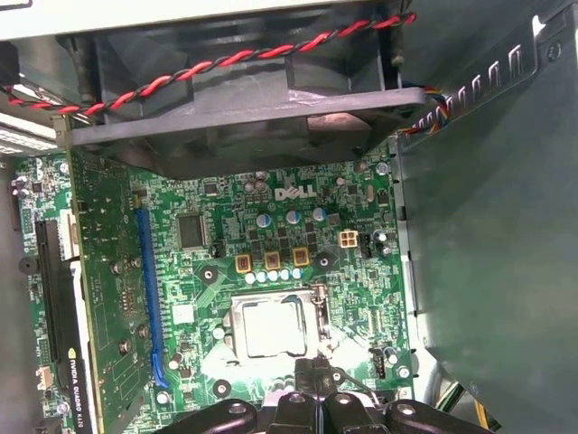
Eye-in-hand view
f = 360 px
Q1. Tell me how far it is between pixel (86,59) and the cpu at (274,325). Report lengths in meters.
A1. About 0.178 m, straight-line.

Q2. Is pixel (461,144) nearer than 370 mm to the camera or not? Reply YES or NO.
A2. YES

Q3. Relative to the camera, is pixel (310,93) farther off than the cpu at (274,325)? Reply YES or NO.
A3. NO

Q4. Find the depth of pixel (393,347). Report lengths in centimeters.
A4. It's about 23.3 cm away.

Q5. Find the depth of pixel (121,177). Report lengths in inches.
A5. About 8.1 in.

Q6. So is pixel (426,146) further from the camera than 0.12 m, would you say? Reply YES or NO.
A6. YES

